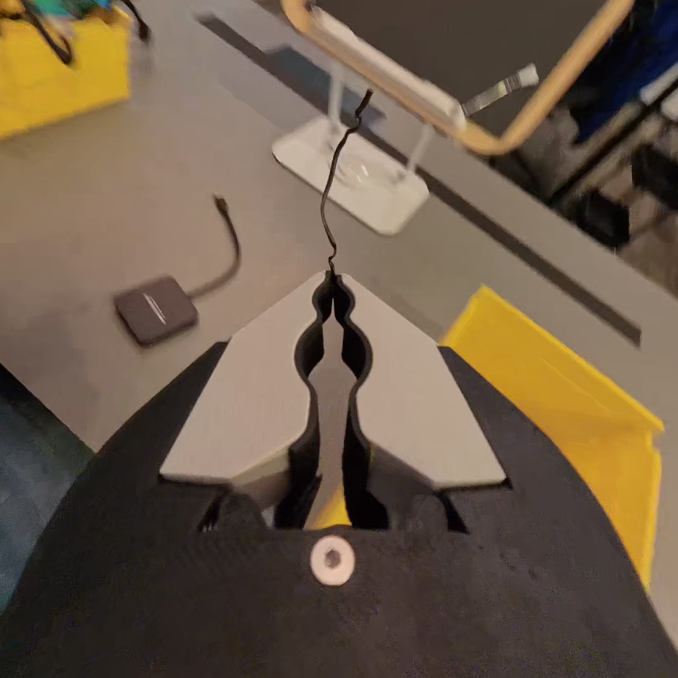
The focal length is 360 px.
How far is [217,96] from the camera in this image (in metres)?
0.54

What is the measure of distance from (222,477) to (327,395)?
0.32 meters

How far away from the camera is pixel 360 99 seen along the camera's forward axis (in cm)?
66.9

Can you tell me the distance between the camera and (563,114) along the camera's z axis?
2.76 meters

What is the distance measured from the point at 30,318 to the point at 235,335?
341 millimetres

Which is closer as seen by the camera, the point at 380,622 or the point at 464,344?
the point at 380,622

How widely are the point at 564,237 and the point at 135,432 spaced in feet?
2.50

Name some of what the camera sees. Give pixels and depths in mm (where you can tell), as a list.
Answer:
- thin black wiry strand (331, 178)
- yellow plastic bin (16, 77): 358 mm

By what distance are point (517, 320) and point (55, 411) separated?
0.43 m

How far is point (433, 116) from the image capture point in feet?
1.30

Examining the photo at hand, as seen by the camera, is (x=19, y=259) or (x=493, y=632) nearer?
(x=493, y=632)

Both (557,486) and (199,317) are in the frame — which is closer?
(557,486)

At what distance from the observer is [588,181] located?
2359 millimetres

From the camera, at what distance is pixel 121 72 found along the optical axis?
44.6cm

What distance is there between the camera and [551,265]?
0.60 metres

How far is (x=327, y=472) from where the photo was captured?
0.35 m

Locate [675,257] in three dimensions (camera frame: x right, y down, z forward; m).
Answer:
(2.030, -0.500, 2.195)

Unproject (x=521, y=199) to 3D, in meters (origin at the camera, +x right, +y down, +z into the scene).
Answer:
(0.342, -0.265, 0.670)
